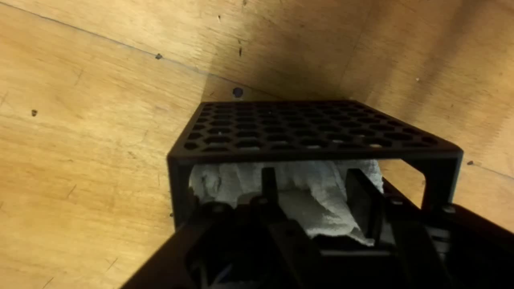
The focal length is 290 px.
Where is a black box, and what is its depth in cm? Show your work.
Location: (313, 154)
Edges: (167, 166), (460, 148)
Apparent span = sqrt((460 - 167)^2 + (166 - 148)^2) = 294 px
True span ≈ 13.0 cm
Distance = focal length * true span / apparent span = 290 * 13.0 / 294 = 12.8 cm
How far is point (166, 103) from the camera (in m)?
0.249
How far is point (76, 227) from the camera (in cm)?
28.1
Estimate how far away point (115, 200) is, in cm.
27.4
